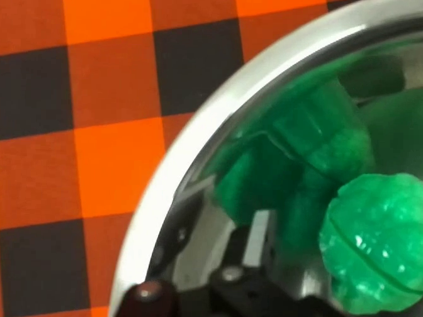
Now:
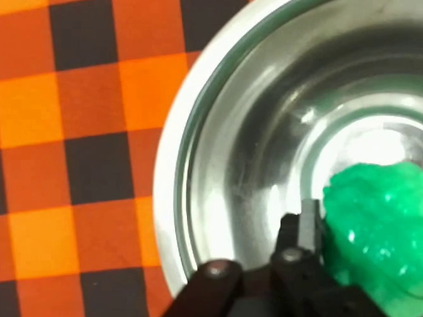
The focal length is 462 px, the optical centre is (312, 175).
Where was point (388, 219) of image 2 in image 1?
moved
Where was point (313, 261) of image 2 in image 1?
on the gripper
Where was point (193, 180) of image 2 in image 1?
hidden
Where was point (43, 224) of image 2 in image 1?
out of view
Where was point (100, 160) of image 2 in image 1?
[44, 257]
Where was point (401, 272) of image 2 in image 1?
moved
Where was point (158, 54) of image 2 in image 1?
[126, 119]
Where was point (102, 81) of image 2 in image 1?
[51, 153]
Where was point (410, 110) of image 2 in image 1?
out of view
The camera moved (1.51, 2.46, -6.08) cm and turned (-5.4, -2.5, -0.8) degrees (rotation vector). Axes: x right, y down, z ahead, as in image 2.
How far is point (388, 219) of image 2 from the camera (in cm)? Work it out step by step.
Match in image 1: it moved, so can't triangulate
Depth by eye: about 13.5 cm
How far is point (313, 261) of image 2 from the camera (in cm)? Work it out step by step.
Match in image 1: it moves with the camera, so can't triangulate
Depth by eye: about 12.1 cm
